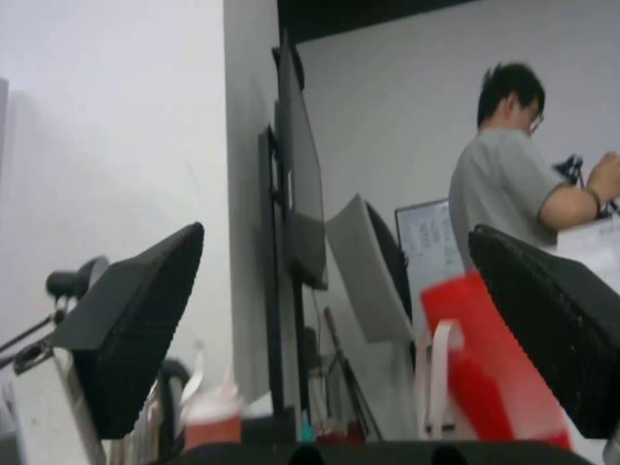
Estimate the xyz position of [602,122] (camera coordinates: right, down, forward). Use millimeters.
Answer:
(2887, -812, 3109)

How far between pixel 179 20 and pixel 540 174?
1.248 meters

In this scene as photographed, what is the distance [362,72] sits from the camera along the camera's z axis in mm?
3580

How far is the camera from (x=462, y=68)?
3419mm

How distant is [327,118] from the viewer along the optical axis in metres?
3.572

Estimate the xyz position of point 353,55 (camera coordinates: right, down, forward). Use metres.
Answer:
(0.496, -1.519, 3.623)

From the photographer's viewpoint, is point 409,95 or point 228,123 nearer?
point 228,123

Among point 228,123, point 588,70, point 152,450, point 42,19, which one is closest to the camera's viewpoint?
point 152,450

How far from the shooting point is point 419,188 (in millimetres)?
3322

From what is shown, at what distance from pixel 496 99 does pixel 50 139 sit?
1641mm

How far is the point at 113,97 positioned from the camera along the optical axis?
1.113m

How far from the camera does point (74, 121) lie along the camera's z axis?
1122mm

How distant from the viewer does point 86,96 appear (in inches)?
44.48

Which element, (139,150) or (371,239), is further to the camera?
(371,239)

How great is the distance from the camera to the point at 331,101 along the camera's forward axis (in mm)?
3590

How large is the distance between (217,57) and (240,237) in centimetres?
47.0

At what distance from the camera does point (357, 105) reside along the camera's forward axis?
3.539m

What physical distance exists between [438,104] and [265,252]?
117.61 inches

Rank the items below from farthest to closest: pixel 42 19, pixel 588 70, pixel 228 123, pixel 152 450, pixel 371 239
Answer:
pixel 588 70 → pixel 371 239 → pixel 42 19 → pixel 228 123 → pixel 152 450

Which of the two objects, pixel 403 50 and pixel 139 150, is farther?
pixel 403 50

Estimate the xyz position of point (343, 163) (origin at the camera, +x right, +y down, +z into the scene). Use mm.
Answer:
(366, -566, 3478)

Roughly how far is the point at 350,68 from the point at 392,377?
257.0 centimetres

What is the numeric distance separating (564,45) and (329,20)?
2.462 metres
